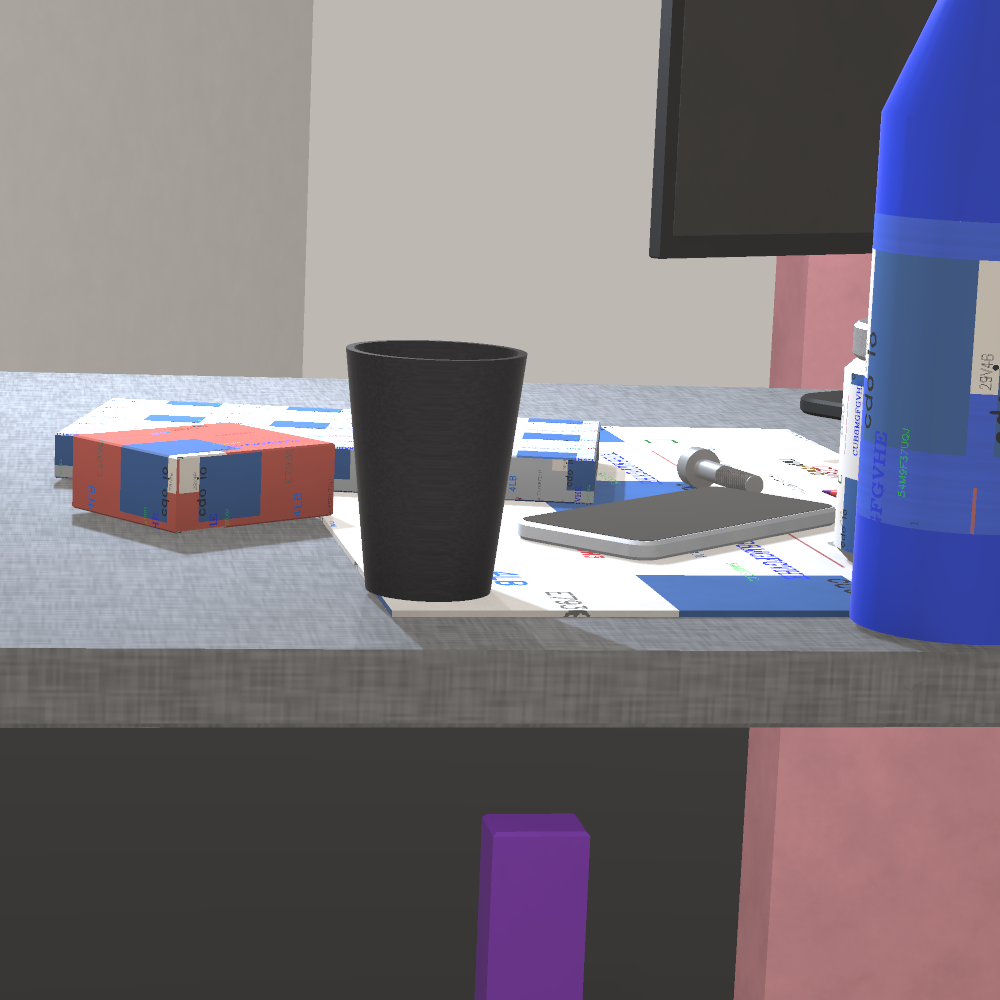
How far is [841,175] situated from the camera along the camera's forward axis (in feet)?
4.839

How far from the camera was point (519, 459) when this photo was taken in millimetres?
1219

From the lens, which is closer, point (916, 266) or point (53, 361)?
point (916, 266)

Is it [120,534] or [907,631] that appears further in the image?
[120,534]

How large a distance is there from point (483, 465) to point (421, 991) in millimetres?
1938

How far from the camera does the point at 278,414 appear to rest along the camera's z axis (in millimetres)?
1323

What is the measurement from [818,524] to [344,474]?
0.714 ft

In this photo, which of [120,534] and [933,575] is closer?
[933,575]

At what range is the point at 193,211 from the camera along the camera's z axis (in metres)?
5.643

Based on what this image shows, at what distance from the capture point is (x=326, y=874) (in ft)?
10.608

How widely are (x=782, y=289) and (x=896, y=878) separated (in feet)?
1.872

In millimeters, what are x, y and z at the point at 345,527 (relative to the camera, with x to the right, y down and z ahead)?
(-66, 12, 1137)

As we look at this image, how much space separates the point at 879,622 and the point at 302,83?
5.250 m

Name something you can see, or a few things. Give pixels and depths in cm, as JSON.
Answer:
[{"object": "bolt", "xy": [710, 472], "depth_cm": 126.3}, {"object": "box", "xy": [202, 476], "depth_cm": 111.1}]

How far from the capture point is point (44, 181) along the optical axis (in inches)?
199.07

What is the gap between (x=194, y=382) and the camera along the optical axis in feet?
5.323

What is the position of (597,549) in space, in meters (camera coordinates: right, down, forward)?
(0.040, 0.020, 1.099)

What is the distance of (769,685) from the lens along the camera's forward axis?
94.1 cm
